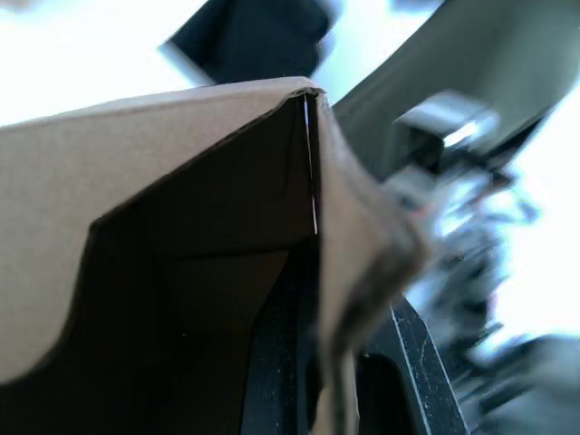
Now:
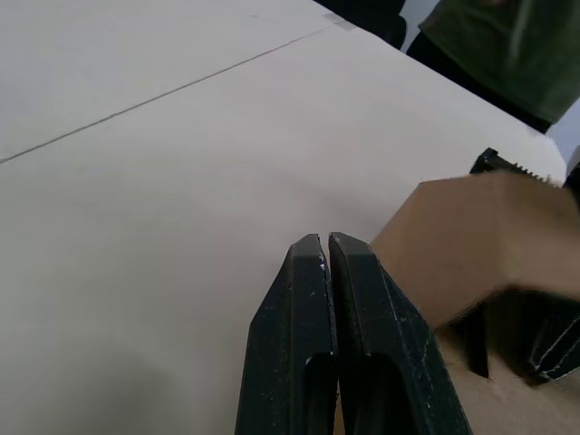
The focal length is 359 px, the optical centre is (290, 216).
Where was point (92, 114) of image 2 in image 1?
out of view
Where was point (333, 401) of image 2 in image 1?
on the gripper
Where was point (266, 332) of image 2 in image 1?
on the gripper
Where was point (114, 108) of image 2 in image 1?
out of view
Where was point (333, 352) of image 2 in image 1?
on the gripper
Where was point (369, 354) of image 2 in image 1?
on the gripper
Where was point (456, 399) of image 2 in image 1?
on the gripper
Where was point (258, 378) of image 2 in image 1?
on the gripper
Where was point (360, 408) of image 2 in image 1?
on the gripper
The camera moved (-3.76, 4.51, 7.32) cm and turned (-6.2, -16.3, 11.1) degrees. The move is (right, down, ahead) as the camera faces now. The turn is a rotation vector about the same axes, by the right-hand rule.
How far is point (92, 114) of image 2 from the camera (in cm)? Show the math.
In image 1: out of view, so can't triangulate
Depth ≈ 21.1 cm
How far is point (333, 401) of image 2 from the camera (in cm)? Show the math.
In image 1: it moves with the camera, so can't triangulate
Depth ≈ 6.2 cm
